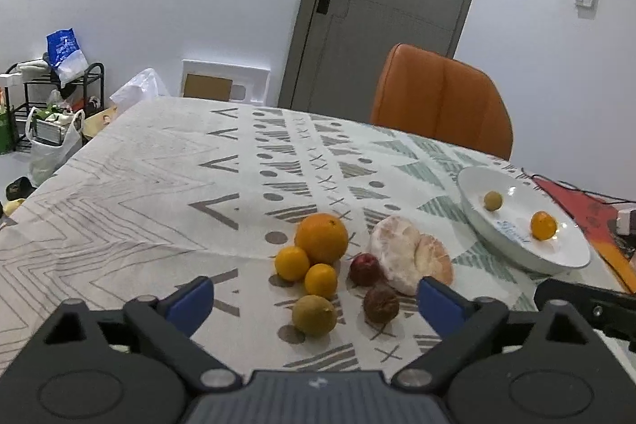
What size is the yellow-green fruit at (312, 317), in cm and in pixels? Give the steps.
Physical size ≈ 2.5 cm
Edge pixels: (302, 333), (326, 299)
Size in pixels = √((326 − 302)² + (333 − 299)²) = 42 px
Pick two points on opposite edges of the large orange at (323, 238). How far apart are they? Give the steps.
Physical size ≈ 4.1 cm
Edge pixels: (294, 237), (348, 240)
Size in pixels = √((348 − 294)² + (240 − 237)²) = 54 px
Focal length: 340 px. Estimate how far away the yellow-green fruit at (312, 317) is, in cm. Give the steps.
Distance from the camera = focal length × physical size / size in pixels = 340 × 2.5 / 42 = 20.2 cm
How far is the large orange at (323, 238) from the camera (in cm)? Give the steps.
Distance from the camera = focal length × physical size / size in pixels = 340 × 4.1 / 54 = 25.8 cm
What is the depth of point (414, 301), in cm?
24.2
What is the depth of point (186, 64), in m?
1.490
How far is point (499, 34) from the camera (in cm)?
126.8
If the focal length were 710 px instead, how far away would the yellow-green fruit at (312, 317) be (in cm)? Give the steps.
Distance from the camera = focal length × physical size / size in pixels = 710 × 2.5 / 42 = 42.3 cm
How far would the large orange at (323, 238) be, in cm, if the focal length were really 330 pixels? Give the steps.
Distance from the camera = focal length × physical size / size in pixels = 330 × 4.1 / 54 = 25.1 cm
